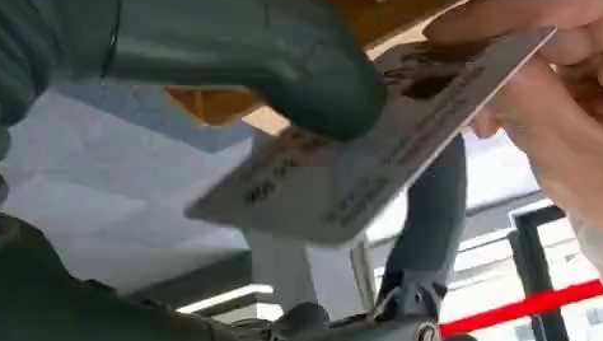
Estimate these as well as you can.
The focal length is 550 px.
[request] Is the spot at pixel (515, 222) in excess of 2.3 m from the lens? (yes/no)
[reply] yes
